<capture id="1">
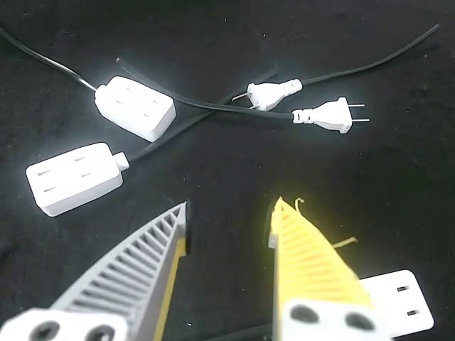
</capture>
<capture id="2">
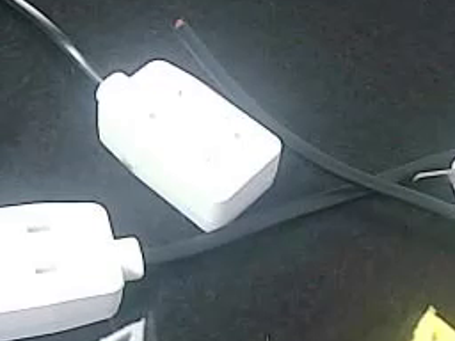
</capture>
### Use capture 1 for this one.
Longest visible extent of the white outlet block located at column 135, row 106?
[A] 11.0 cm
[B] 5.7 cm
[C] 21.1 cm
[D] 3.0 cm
B

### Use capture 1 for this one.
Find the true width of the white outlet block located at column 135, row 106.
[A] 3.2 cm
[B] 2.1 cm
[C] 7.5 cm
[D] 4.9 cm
A

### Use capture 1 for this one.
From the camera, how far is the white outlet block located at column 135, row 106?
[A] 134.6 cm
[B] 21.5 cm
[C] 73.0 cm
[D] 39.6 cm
B

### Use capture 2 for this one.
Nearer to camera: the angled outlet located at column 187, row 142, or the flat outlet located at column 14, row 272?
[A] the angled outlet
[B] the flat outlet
B

